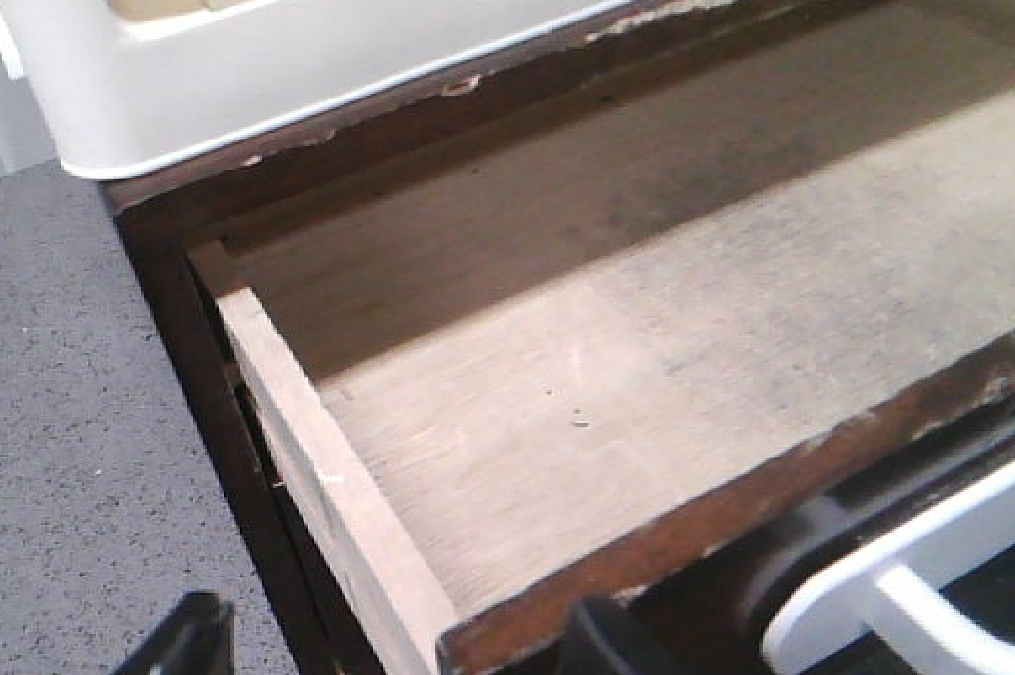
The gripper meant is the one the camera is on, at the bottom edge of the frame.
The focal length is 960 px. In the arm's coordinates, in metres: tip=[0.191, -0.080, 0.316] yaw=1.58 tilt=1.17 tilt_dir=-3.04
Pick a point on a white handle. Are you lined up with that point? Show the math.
White handle: at (902, 584)
Going straight down, the gripper lands: below the image
Gap right in the image ≈ 0.078 m
Gap up in the image ≈ 0.034 m
Image right, in the arm's axes = (cos(yaw), sin(yaw)) = (cos(1.58), sin(1.58)) = (-0.009, 1.000)
Image up, in the arm's axes = (-sin(yaw), cos(yaw)) = (-1.000, -0.009)
Move = gap right × image right + gap up × image up = 0.078 × (-0.009, 1.000) + 0.034 × (-1.000, -0.009) = (-0.035, 0.078) m
Target = tip + move = (0.191, -0.080) + (-0.035, 0.078) = (0.156, -0.002) m
Distance to move = √((-0.035)² + 0.078²) = 0.085 m
Lined up (within 0.02 m)? 0.085 ≥ 0.02, so no
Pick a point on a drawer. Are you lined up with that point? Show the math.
Drawer: at (649, 391)
Going straight down, the gripper lands: below the image
Gap right in the image ≈ 0.056 m
Gap up in the image ≈ 0.134 m
Image right, in the arm's axes = (cos(yaw), sin(yaw)) = (cos(1.58), sin(1.58)) = (-0.009, 1.000)
Image up, in the arm's axes = (-sin(yaw), cos(yaw)) = (-1.000, -0.009)
Move = gap right × image right + gap up × image up = 0.056 × (-0.009, 1.000) + 0.134 × (-1.000, -0.009) = (-0.135, 0.055) m
Target = tip + move = (0.191, -0.080) + (-0.135, 0.055) = (0.056, -0.025) m
Distance to move = √((-0.135)² + 0.055²) = 0.146 m
Lined up (within 0.02 m)? 0.146 ≥ 0.02, so no
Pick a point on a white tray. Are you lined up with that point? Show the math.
White tray: at (358, 47)
Going straight down, the gripper lands: below the image
Gap right in the image ≈ -0.007 m
Gap up in the image ≈ 0.147 m
Image right, in the arm's axes = (cos(yaw), sin(yaw)) = (cos(1.58), sin(1.58)) = (-0.009, 1.000)
Image up, in the arm's axes = (-sin(yaw), cos(yaw)) = (-1.000, -0.009)
Move = gap right × image right + gap up × image up = -0.007 × (-0.009, 1.000) + 0.147 × (-1.000, -0.009) = (-0.147, -0.008) m
Target = tip + move = (0.191, -0.080) + (-0.147, -0.008) = (0.044, -0.088) m
Distance to move = √((-0.147)² + (-0.008)²) = 0.147 m
Lined up (within 0.02 m)? 0.147 ≥ 0.02, so no
